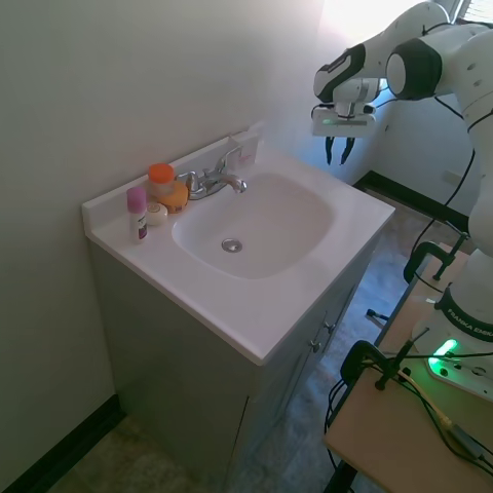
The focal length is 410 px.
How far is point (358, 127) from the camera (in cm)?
124.8
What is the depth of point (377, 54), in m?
0.88
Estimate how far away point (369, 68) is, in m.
0.91
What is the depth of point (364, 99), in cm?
109.1
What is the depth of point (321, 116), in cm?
122.3
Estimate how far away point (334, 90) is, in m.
1.04
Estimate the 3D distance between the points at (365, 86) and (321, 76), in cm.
11.7
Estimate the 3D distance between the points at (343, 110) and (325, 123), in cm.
7.0
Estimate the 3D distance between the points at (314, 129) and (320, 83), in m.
0.20
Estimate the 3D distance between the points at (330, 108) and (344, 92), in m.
0.16
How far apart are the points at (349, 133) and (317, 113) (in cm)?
12.1
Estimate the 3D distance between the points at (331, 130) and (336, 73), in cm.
26.4
